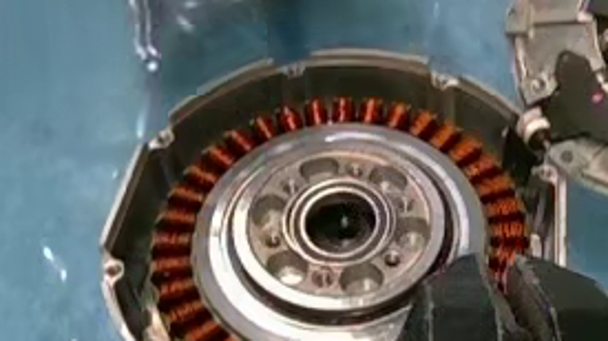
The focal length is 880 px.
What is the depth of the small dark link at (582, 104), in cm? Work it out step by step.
True size ≈ 1.4 cm
Opposite edges: (548, 129), (604, 89)
Size in pixels = √((604 − 548)² + (129 − 89)²) = 69 px
Depth = focal length × true size ÷ size in pixels = 880 × 1.4 ÷ 69 = 17.9 cm
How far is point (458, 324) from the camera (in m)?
0.08
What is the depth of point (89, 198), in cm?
22.0
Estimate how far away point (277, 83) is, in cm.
20.2
